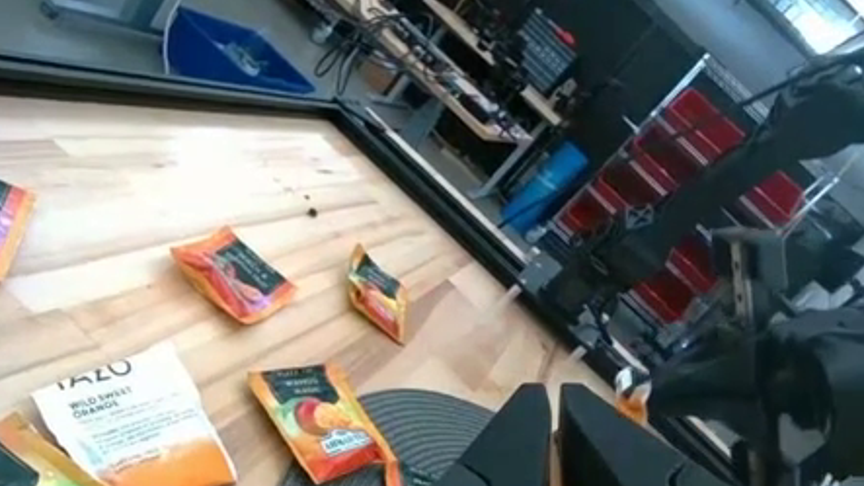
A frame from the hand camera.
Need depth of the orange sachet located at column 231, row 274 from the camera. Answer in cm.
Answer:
40.3
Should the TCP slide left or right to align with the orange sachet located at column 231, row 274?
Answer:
left
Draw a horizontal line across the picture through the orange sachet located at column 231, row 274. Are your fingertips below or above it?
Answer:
below
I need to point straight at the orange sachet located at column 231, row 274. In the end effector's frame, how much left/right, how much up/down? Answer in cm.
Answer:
left: 18.2 and down: 6.2
